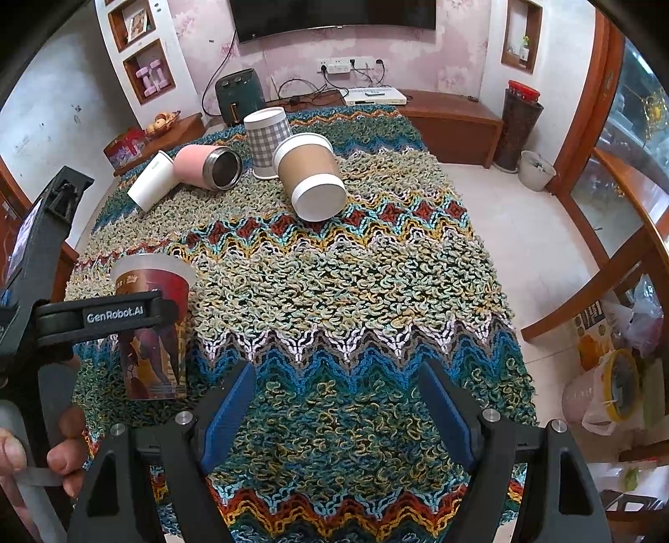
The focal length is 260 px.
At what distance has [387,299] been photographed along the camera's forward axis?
214 mm

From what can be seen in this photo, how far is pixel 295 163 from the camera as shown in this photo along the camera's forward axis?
0.746 feet

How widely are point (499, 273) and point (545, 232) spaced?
512mm

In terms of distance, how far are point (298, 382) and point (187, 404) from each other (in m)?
0.10

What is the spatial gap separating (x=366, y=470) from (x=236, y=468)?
0.10 meters

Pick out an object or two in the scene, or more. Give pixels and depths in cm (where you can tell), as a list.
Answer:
- low wooden cabinet (452,117): 101.4 cm
- wooden chair (619,259)
- green appliance (238,100): 92.8 cm

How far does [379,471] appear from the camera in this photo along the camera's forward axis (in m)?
0.15

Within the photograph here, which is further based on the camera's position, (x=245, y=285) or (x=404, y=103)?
(x=404, y=103)

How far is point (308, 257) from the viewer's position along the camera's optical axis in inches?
9.36

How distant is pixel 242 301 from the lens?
0.23 metres

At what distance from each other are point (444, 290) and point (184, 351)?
0.23 metres

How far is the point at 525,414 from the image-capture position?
0.504ft

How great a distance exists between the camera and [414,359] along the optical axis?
191 mm

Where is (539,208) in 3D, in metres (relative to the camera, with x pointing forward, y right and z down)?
(1.133, 1.202, -0.514)

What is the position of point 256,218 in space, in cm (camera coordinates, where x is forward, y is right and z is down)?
(26.4, -8.9, -8.3)

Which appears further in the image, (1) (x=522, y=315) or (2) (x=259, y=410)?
(1) (x=522, y=315)

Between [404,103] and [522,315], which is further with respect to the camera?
[404,103]

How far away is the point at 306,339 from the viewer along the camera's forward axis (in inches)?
8.07
